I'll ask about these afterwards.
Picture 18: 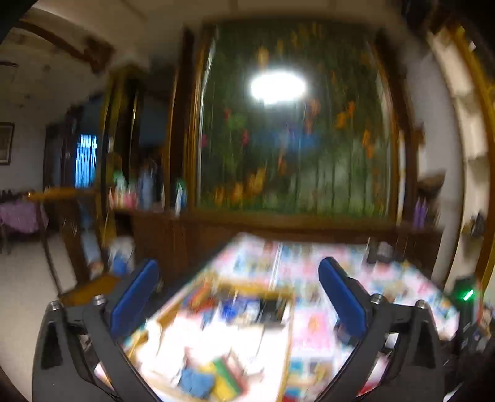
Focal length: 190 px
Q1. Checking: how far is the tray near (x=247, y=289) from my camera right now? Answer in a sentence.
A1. The z-distance from the camera to the tray near (x=247, y=289) is 1.4 ft.

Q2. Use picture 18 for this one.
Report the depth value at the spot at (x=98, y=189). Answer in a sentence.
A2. Looking through the camera, the spot at (x=98, y=189) is about 5.9 ft away.

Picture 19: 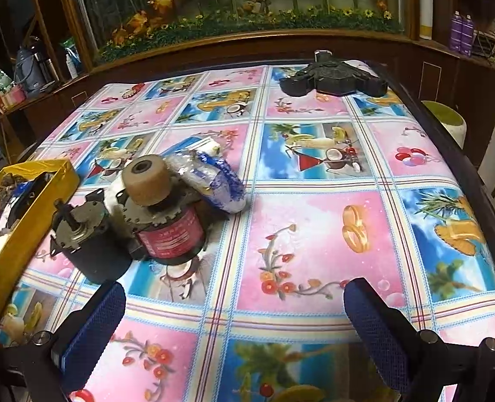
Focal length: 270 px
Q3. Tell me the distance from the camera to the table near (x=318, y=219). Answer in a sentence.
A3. The table near (x=318, y=219) has a depth from the camera of 0.7 ft.

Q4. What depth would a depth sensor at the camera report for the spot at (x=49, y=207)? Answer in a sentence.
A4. The camera sees the spot at (x=49, y=207) at a depth of 0.8 ft.

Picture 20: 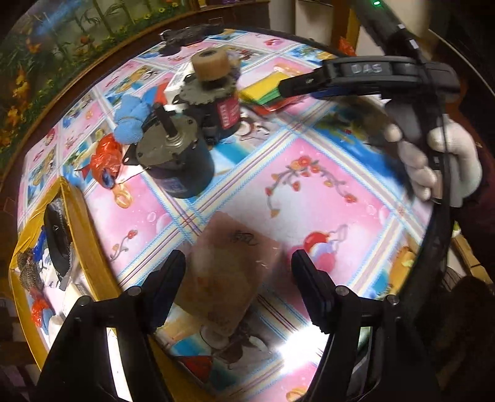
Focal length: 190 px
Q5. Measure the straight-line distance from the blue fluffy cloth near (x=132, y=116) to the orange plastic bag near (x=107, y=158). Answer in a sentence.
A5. As the crow flies, the blue fluffy cloth near (x=132, y=116) to the orange plastic bag near (x=107, y=158) is 0.2 ft.

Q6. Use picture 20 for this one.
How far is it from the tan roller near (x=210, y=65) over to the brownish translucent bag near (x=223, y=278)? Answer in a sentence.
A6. In the real scene, the tan roller near (x=210, y=65) and the brownish translucent bag near (x=223, y=278) are separated by 0.5 ft, point to point.

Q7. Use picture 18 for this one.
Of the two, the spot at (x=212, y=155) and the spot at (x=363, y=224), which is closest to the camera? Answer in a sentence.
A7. Of the spot at (x=212, y=155) and the spot at (x=363, y=224), the one in front from the camera's view is the spot at (x=363, y=224).

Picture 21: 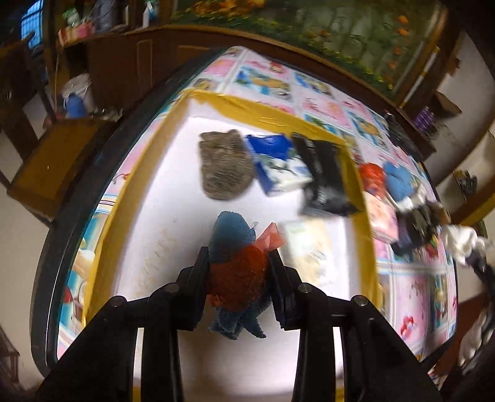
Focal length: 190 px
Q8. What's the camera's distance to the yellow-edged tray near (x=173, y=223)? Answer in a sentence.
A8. The yellow-edged tray near (x=173, y=223) has a depth from the camera of 0.5 ft.

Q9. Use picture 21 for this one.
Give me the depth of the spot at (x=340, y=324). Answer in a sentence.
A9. The estimated depth of the spot at (x=340, y=324) from the camera is 0.2 ft.

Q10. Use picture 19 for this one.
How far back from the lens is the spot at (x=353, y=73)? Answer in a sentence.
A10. Along the camera's viewing axis, the spot at (x=353, y=73) is 1.3 ft out.

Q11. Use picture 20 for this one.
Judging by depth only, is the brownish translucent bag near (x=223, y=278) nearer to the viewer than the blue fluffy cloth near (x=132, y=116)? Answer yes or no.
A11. yes

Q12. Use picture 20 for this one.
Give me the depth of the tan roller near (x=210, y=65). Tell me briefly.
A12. The depth of the tan roller near (x=210, y=65) is 0.4 ft.

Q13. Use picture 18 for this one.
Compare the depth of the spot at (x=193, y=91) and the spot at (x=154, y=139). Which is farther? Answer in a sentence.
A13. Of the spot at (x=193, y=91) and the spot at (x=154, y=139), the more remote from the camera is the spot at (x=154, y=139).

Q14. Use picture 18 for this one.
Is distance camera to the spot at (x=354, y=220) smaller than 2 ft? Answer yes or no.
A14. no

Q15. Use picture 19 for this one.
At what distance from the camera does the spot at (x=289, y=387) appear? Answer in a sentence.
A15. From where the picture was taken, the spot at (x=289, y=387) is about 0.4 ft away.

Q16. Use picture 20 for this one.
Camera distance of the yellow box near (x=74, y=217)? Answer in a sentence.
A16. Seen from the camera, the yellow box near (x=74, y=217) lies at a depth of 0.5 ft.

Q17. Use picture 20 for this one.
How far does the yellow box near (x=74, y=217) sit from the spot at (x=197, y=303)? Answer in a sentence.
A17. The straight-line distance between the spot at (x=197, y=303) and the yellow box near (x=74, y=217) is 0.5 ft.

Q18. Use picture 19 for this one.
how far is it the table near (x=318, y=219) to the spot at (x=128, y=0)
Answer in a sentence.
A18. The distance separating the table near (x=318, y=219) and the spot at (x=128, y=0) is roughly 4.9 ft.

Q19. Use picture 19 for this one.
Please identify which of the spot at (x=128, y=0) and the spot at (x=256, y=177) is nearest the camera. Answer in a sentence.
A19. Comparing the spot at (x=128, y=0) with the spot at (x=256, y=177), the nearer to the camera is the spot at (x=256, y=177).

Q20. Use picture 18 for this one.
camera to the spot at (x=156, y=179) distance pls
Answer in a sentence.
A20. Along the camera's viewing axis, the spot at (x=156, y=179) is 5.8 ft out.

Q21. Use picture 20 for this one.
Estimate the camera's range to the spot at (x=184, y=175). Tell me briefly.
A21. The spot at (x=184, y=175) is at a depth of 0.5 ft.

